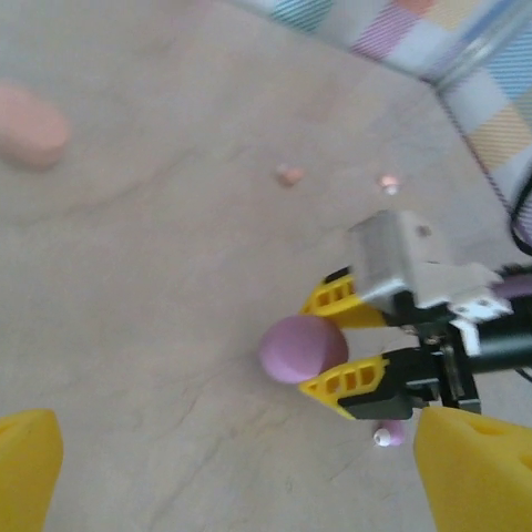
Moving the pale pink case at pixel column 21, row 124 horizontally to reach the rounded purple charging case at pixel column 298, row 348: right or left? Right.
Given a 10 cm finger opening, is the rounded purple charging case at pixel column 298, row 348 too wide? Reply YES or NO. NO.
The rounded purple charging case at pixel column 298, row 348 doesn't move. Which direction in the frame, up or down, does the pale pink case at pixel column 21, row 124 have to travel to reach it? Down.
